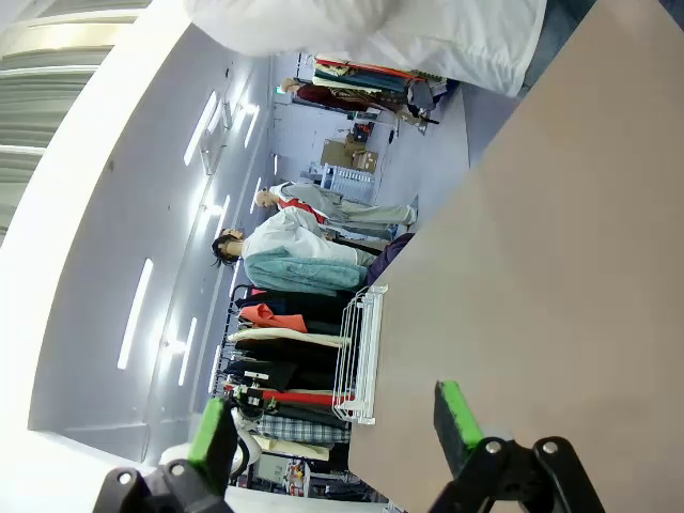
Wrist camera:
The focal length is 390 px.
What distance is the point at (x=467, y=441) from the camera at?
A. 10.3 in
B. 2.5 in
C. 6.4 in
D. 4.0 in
D. 4.0 in
